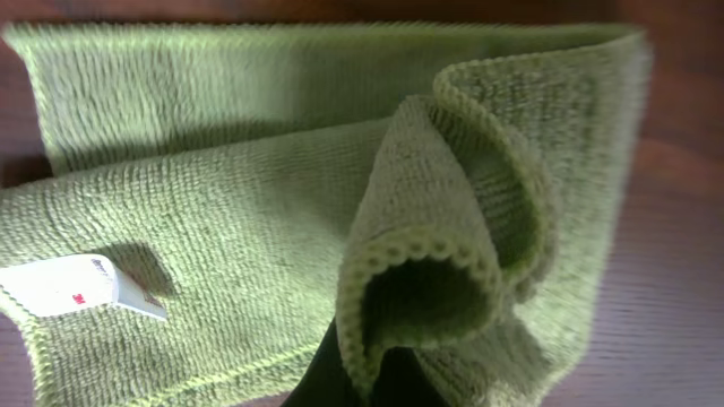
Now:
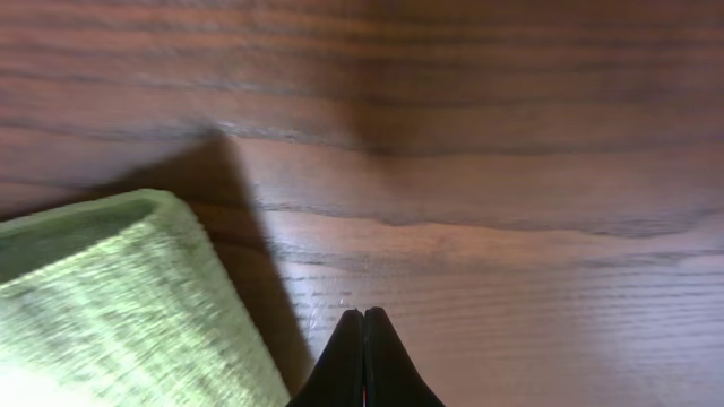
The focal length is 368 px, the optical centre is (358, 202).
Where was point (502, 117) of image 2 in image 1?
out of view
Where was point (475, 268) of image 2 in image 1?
[665, 193]
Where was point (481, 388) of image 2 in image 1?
[617, 315]
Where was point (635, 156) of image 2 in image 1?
out of view
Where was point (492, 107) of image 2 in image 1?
out of view
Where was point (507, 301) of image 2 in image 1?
[673, 230]
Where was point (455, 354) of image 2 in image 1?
[614, 277]
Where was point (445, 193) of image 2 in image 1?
[677, 113]
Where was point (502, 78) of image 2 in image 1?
out of view
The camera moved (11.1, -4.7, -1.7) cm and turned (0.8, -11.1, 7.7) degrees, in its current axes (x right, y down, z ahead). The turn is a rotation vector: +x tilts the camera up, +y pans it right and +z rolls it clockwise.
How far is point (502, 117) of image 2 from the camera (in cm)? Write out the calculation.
Match in image 1: out of view, so can't triangulate
Estimated depth: about 12.4 cm
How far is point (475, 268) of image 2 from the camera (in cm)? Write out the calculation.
Match in image 1: (665, 193)
Lens distortion: small
Corrected for the turn = (665, 193) rotated by (-0.8, 11.1, -7.7) degrees = (806, 141)
Shift in x = 806 - 475 = 331 px
Pixels from centre = 806 - 358 = 448 px
Depth = (focal length * move right - pixels from centre * move ahead) / shift = (368 * 11.1 - 448 * (-1.7)) / 331 = (4084.8 - (-761.6)) / 331 = 4846.4 / 331 = 14.6 cm
